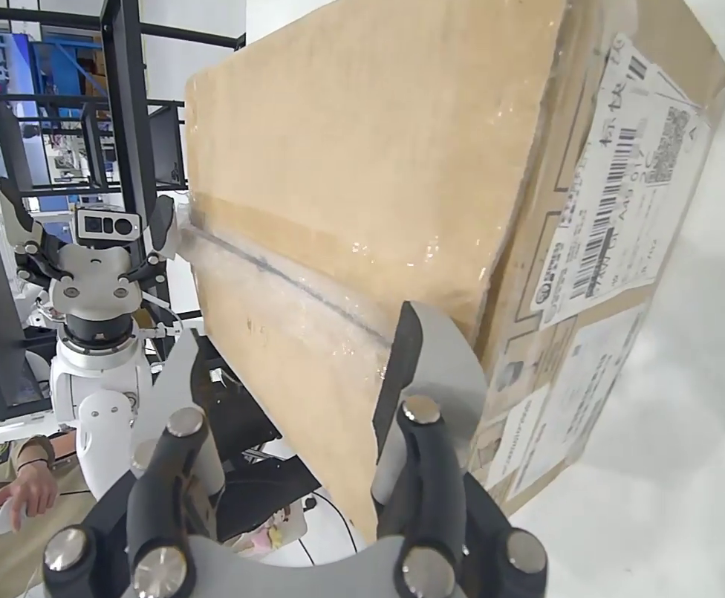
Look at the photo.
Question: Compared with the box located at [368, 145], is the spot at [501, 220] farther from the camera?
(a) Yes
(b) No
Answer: (b)

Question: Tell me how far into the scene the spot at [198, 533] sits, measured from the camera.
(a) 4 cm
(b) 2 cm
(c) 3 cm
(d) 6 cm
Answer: (d)

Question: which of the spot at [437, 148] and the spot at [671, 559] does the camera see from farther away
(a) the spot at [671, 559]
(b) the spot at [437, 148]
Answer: (a)

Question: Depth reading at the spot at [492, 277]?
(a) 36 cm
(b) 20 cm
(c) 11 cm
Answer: (c)

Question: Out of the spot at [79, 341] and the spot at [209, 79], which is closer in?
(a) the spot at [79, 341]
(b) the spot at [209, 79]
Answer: (b)

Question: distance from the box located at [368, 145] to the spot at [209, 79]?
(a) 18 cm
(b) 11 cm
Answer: (a)

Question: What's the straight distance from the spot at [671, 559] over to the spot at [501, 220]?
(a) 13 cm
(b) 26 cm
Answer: (b)

